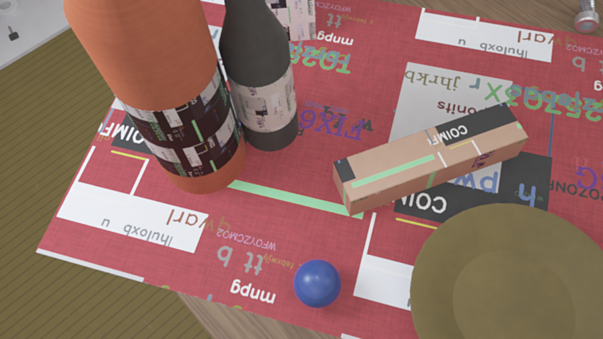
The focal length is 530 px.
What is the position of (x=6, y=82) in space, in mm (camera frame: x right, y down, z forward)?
(-796, -235, 1438)

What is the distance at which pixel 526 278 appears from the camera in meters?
0.48

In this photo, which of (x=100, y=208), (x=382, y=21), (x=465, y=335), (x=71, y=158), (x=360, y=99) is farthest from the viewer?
(x=71, y=158)

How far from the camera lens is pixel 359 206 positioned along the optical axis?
50.6cm

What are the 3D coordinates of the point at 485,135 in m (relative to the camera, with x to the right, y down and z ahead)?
(0.176, -0.033, 0.511)

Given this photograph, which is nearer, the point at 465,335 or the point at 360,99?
the point at 465,335

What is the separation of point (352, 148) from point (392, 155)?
60 millimetres

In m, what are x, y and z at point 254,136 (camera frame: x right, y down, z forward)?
(-0.048, -0.034, 0.539)

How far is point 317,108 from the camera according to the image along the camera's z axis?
58.2 cm

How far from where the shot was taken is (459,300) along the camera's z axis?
47.7 cm

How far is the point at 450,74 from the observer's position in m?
0.59

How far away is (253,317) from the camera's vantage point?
0.48 m

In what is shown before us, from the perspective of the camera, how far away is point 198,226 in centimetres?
52.8

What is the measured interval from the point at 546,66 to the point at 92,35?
0.48 metres

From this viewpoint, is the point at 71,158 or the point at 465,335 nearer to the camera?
the point at 465,335

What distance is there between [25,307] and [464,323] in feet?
3.36

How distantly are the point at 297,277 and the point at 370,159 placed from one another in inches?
5.19

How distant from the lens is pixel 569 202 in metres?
0.52

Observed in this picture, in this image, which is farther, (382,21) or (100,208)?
(382,21)

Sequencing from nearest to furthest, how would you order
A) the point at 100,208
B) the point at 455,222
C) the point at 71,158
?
the point at 455,222
the point at 100,208
the point at 71,158

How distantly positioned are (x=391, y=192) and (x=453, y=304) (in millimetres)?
115

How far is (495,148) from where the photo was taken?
504 millimetres

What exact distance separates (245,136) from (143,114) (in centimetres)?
16.8
